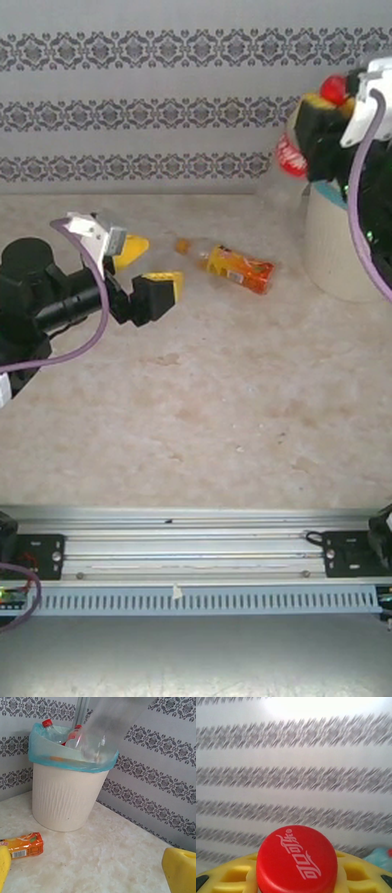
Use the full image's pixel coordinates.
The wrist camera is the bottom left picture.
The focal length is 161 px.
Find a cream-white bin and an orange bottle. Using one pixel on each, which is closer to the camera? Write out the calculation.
Cream-white bin: at (67, 799), depth ≈ 48.0 cm
Orange bottle: at (22, 844), depth ≈ 40.9 cm
Comparison: 40.9 < 48.0
Closer to the camera: orange bottle
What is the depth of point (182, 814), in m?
0.66
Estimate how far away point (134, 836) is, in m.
0.65
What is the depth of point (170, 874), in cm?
8.6
